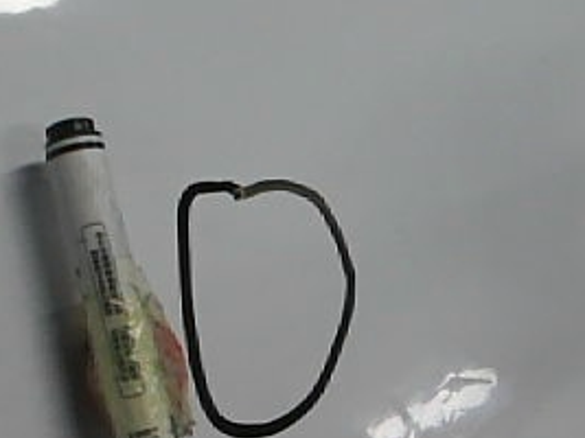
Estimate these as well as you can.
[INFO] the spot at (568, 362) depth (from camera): 15.8 inches
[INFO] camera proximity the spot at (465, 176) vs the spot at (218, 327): the spot at (218, 327)
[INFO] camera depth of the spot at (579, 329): 16.1 inches
